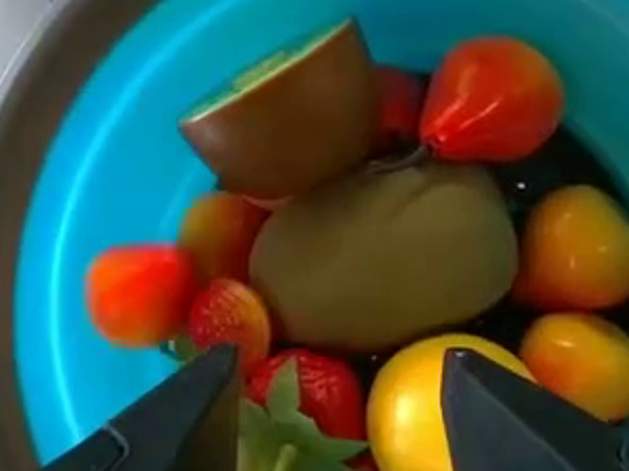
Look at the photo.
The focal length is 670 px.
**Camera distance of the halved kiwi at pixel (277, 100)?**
14.9 centimetres.

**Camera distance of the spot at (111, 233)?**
19.3 centimetres.

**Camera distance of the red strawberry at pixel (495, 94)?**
15.5 centimetres.

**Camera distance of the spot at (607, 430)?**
7.6 centimetres.

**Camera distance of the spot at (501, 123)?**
15.7 centimetres.

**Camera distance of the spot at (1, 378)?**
16.9 centimetres.

